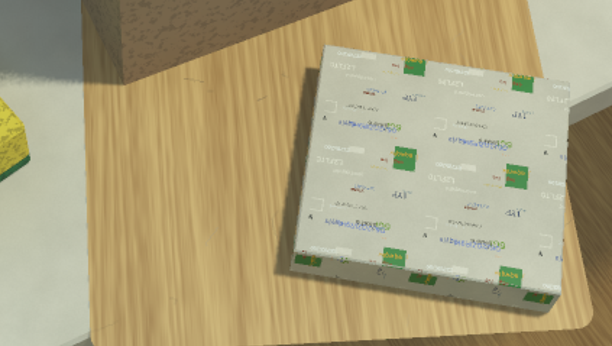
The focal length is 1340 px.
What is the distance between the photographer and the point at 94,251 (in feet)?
2.035

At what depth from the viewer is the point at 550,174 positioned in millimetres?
635

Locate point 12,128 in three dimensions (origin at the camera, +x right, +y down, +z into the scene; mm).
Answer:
(-134, -20, 606)

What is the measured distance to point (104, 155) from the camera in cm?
64.3

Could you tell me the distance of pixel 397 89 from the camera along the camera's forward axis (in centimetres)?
64.8

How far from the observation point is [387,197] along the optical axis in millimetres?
621

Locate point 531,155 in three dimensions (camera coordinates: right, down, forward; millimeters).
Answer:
(105, -8, 638)

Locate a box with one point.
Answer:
(436, 178)

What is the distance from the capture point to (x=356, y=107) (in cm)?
64.1

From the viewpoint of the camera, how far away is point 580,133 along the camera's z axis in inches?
57.45

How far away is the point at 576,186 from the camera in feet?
4.691
